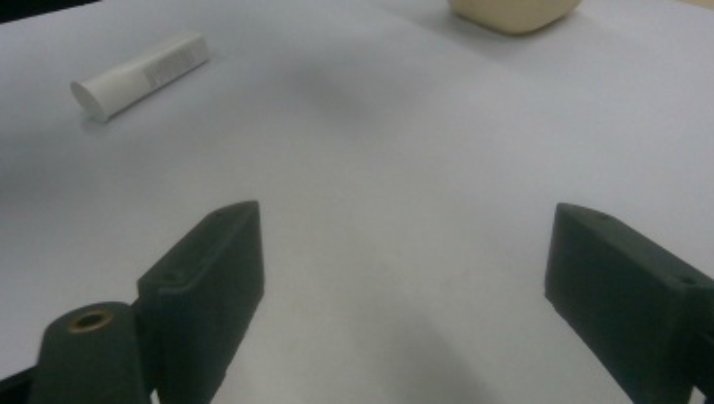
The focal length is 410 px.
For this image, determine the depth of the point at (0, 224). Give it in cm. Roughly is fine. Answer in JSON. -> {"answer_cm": 20}
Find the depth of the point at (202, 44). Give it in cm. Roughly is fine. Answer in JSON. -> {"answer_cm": 29}
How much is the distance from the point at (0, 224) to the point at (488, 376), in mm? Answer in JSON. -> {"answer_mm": 232}
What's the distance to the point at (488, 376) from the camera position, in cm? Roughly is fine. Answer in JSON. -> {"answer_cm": 14}
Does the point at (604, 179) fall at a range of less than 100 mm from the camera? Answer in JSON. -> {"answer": false}
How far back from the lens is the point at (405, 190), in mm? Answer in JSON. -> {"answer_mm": 197}
